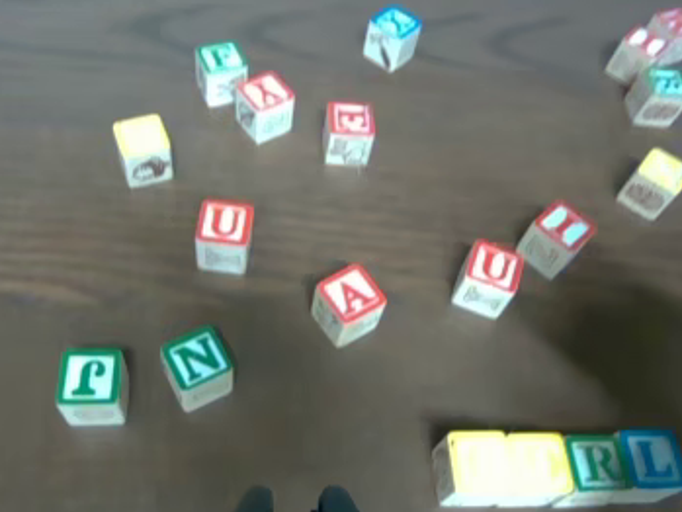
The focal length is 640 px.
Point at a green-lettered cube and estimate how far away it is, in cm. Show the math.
Pixel: (595, 456)
Endpoints: (593, 436), (593, 505)
Size in pixels = 505 - 436 = 69 px
Real size ≈ 3.4 cm
Depth = focal length × real size / size in pixels = 640 × 3.4 / 69 = 31.5 cm
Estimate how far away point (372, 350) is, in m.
0.367
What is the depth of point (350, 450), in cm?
33.7
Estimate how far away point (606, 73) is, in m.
0.512
